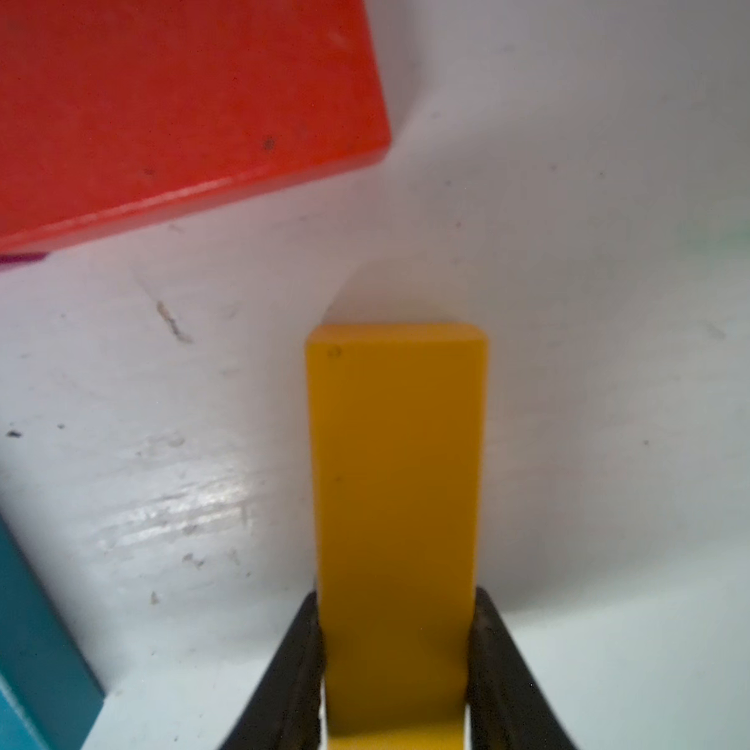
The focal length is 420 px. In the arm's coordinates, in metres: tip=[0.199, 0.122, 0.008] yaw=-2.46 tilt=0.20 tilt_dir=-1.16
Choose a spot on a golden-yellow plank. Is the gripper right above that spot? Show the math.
Golden-yellow plank: pixel (380, 707)
Where the gripper would land: (387, 612)
Error right in the picture ≈ -0.003 m
Error up in the picture ≈ -0.003 m
Picture right, in the arm's axes = (cos(yaw), sin(yaw)) = (cos(-2.46), sin(-2.46)) = (-0.777, -0.630)
Picture up, in the arm's axes = (-sin(yaw), cos(yaw)) = (0.630, -0.777)
Move = error right * picture right + error up * picture up = -0.003 * (-0.777, -0.630) + (-0.003) * (0.630, -0.777) = (0.000, 0.004) m
Goal = tip + move = (0.199, 0.122) + (0.000, 0.004) = (0.199, 0.126) m
Length of the move = sqrt(0.000^2 + 0.004^2) = 0.004 m
Lined up (within 0.02 m)? 0.004 < 0.02, so yes
